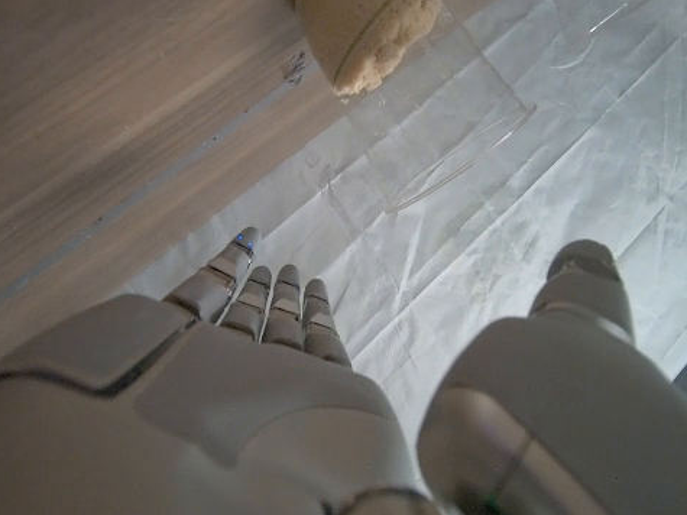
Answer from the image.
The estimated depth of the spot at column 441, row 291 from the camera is 0.617 metres.
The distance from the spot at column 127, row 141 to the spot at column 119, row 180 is 0.042 metres.
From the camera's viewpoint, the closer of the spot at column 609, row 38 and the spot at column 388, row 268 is the spot at column 388, row 268.
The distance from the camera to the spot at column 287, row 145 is 0.457 metres.
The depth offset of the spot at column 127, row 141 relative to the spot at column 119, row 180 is -0.029 metres.
